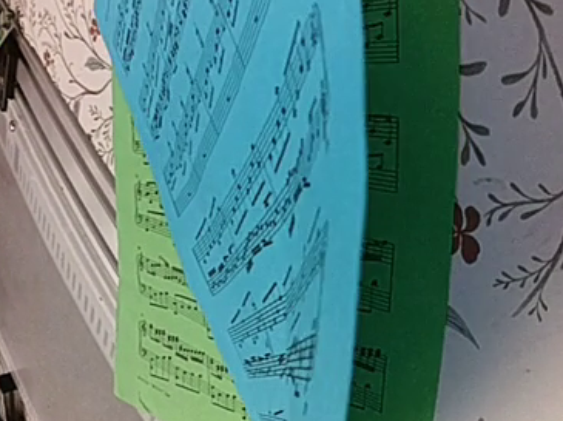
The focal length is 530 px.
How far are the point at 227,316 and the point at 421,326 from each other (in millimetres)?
89

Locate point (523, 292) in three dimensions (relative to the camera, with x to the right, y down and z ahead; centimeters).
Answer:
(6.7, 2.3, 13.3)

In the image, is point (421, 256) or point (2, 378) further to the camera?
point (2, 378)

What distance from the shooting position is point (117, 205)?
11.65 inches

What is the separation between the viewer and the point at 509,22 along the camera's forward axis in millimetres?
123

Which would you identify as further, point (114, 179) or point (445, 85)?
point (114, 179)

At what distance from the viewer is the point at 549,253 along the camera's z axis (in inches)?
4.96

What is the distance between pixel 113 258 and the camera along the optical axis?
316 millimetres

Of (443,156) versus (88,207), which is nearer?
(443,156)

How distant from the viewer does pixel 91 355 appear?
37.8 cm

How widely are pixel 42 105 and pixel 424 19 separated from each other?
329 millimetres

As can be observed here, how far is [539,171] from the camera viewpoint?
125 millimetres

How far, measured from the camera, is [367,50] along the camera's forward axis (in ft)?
0.52

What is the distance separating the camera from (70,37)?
319 millimetres

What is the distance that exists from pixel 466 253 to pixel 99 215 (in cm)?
24.3

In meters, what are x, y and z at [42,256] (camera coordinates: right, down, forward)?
(-0.208, 0.041, 0.425)

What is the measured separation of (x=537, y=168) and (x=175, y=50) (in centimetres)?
15.0
